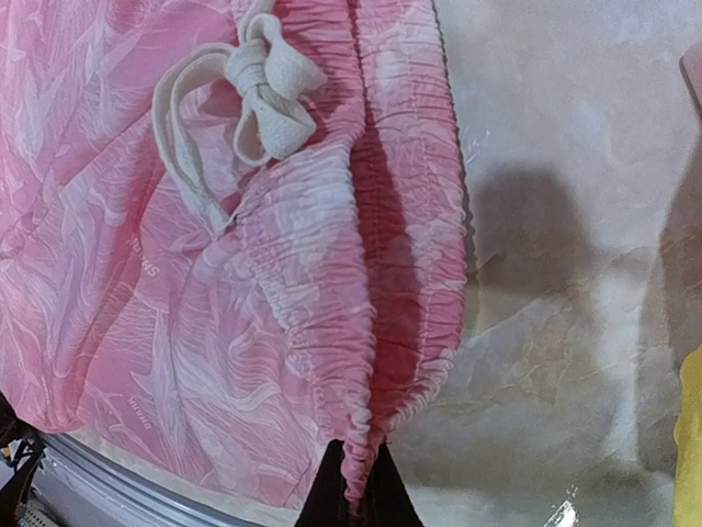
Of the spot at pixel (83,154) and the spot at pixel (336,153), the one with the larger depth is the spot at pixel (83,154).
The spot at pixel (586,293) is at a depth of 125 millimeters.
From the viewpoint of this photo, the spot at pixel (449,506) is 172 millimeters away.
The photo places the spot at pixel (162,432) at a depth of 220 millimeters.
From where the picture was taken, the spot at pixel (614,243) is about 117 millimeters away.
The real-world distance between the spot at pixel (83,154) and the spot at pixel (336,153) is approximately 171 millimeters.
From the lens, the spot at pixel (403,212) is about 135 millimeters away.
